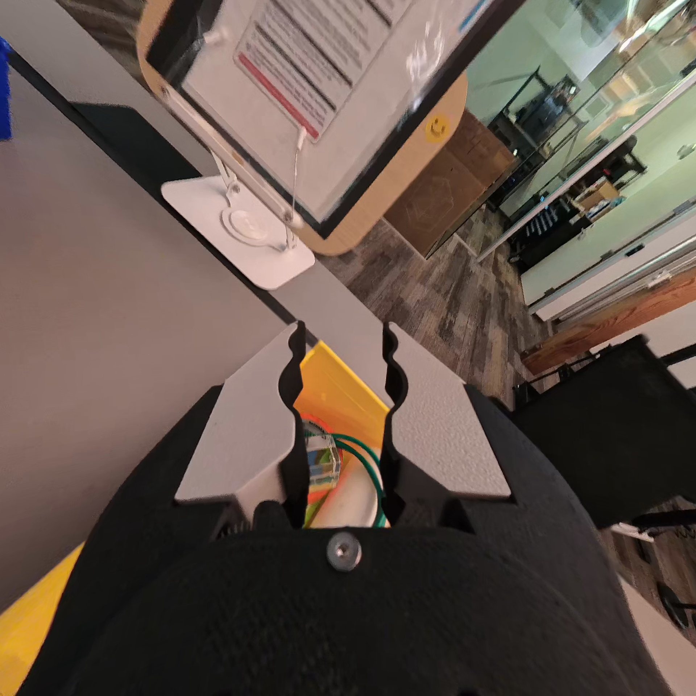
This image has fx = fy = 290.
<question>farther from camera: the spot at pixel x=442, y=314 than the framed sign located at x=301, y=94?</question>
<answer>yes</answer>
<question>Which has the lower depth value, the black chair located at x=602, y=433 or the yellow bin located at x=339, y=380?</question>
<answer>yellow bin</answer>
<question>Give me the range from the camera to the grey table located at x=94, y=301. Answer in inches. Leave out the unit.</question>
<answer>12.3</answer>
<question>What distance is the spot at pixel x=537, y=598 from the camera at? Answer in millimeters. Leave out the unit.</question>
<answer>45</answer>
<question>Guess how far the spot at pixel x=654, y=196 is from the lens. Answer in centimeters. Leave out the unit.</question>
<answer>320.8</answer>
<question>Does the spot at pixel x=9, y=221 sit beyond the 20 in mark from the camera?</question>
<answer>no</answer>
